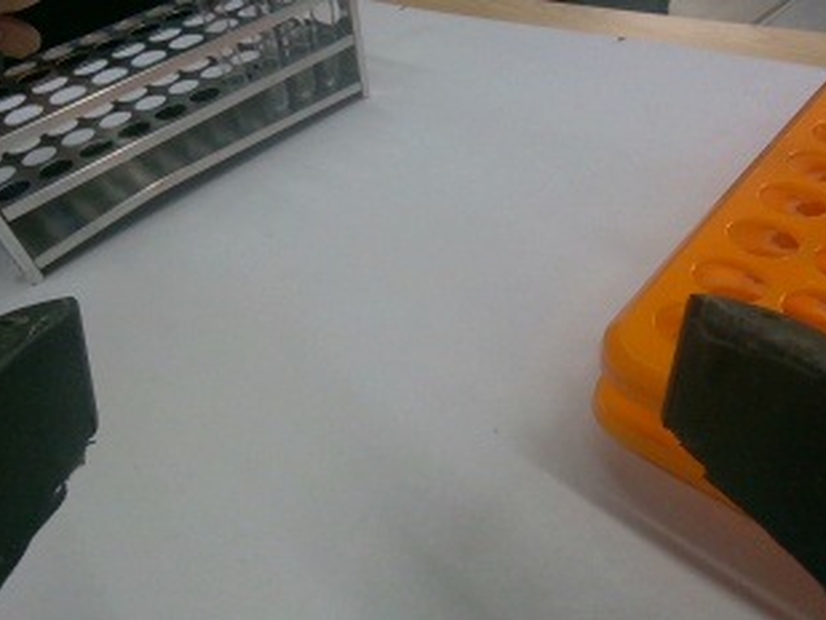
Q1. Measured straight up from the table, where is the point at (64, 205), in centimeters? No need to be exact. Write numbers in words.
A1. Three centimetres

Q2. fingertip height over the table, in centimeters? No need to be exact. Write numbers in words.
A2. Nine centimetres

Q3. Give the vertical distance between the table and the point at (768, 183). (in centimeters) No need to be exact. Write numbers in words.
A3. Five centimetres

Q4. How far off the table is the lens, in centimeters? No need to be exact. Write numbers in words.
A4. Seventeen centimetres

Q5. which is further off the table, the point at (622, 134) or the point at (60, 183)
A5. The point at (60, 183)

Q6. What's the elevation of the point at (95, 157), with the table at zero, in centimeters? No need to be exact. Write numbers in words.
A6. Four centimetres

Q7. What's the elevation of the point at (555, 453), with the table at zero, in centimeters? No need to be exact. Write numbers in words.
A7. Zero centimetres

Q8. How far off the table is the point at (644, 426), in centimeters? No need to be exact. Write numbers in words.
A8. Two centimetres

